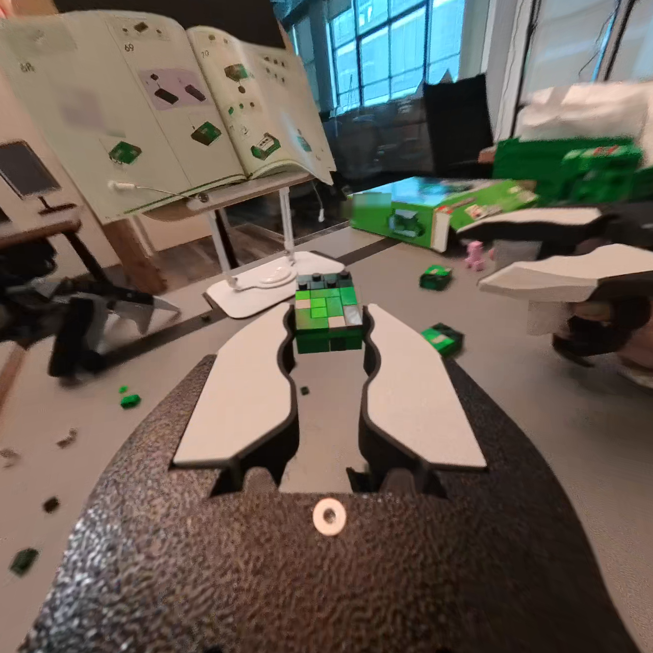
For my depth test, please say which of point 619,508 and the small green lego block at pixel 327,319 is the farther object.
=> point 619,508
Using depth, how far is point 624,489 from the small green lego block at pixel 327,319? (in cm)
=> 22.0
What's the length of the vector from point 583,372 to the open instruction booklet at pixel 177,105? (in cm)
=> 50.6
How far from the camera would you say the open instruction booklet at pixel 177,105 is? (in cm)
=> 31.6
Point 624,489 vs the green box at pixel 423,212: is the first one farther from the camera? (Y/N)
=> N
